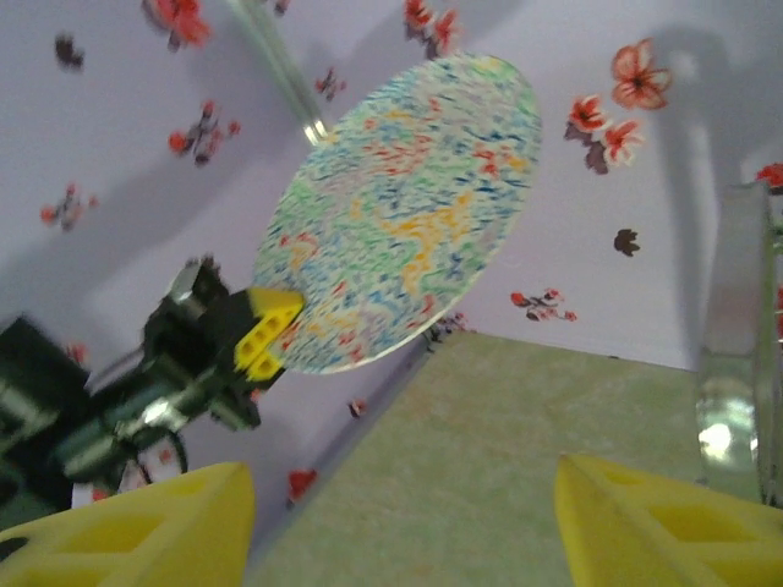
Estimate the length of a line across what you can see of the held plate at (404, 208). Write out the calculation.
Real size ≈ 24.0 cm
Opposite edges: (271, 351), (522, 74)
Size in the image = √((522 − 271)² + (351 − 74)²) = 374 px
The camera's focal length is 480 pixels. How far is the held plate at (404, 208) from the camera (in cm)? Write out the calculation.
Depth = focal length × real size / size in the image = 480 × 24.0 / 374 = 30.8 cm
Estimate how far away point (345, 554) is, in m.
0.69
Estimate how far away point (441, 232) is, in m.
0.28
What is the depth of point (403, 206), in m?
0.32
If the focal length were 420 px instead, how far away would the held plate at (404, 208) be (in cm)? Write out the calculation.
Depth = focal length × real size / size in the image = 420 × 24.0 / 374 = 27.0 cm
